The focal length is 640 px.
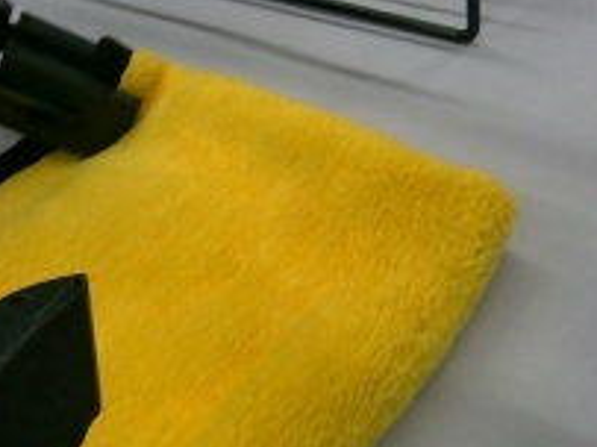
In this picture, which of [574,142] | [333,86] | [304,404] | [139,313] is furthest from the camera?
[333,86]

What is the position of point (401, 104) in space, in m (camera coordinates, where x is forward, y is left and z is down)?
(0.199, -0.032, -0.037)

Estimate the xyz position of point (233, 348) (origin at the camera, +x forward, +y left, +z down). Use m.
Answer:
(0.141, 0.014, 0.028)

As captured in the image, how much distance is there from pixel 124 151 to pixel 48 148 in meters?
0.032

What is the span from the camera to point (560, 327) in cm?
14.2

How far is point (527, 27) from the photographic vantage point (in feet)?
0.685

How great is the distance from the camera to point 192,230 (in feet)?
0.541

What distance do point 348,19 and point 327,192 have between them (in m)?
0.101

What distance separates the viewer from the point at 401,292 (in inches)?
5.38

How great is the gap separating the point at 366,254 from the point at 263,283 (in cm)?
2.5

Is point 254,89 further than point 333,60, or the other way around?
point 333,60

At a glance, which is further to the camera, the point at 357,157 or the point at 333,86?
the point at 333,86

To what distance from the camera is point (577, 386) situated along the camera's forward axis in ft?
0.435

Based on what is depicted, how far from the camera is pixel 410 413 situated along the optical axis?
0.451ft

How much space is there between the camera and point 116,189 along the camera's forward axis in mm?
179

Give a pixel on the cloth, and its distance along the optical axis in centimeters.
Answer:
(251, 348), 14.0 centimeters

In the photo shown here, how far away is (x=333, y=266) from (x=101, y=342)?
58mm

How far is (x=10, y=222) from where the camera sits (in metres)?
0.182
